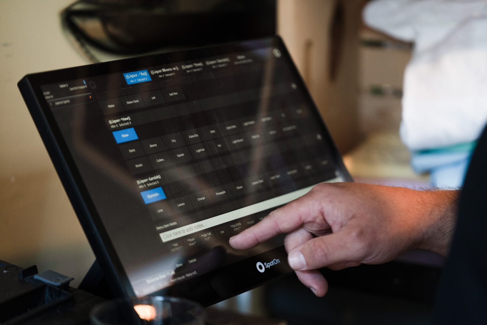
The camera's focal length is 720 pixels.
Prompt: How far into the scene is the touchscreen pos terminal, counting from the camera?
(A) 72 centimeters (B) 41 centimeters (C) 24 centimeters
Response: (A)

